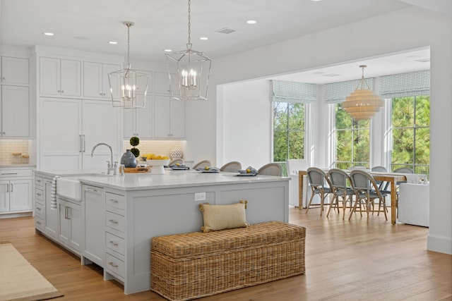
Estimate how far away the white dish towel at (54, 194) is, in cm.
500.8
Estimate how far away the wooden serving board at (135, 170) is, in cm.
549.2
